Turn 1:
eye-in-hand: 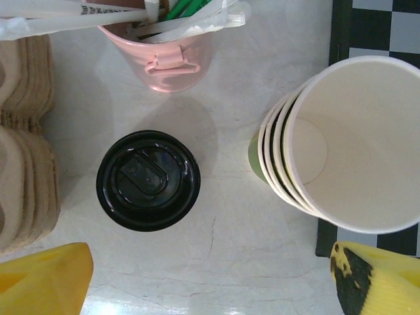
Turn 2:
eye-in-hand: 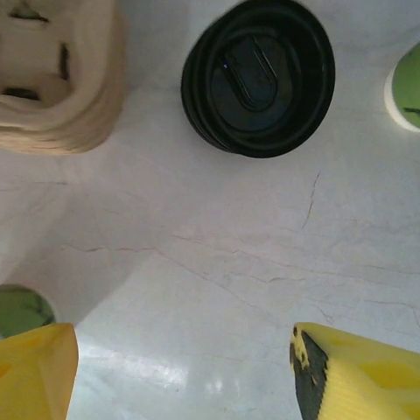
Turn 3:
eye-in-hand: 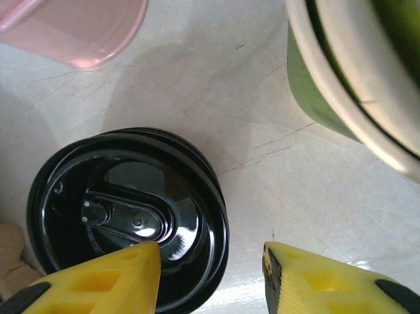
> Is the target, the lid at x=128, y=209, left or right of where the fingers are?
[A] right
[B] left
B
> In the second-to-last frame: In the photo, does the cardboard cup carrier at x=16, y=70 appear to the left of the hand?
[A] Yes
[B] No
A
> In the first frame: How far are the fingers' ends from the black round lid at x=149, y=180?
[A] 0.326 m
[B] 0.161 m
B
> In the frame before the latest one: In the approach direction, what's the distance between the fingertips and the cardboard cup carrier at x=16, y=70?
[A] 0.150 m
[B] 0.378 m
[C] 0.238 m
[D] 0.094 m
A
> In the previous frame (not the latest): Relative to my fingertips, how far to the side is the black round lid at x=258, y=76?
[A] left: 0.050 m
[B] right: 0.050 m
B
